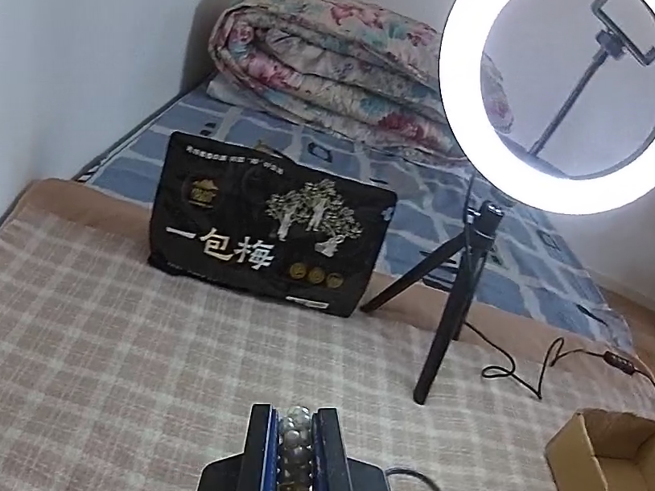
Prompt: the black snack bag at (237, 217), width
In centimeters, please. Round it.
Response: 14 centimeters

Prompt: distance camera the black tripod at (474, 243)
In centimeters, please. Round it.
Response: 45 centimeters

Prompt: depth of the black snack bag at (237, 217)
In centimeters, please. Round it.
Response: 49 centimeters

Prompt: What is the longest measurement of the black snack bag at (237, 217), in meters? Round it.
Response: 0.23 meters

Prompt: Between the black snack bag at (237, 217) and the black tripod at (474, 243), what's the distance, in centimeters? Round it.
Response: 23 centimeters

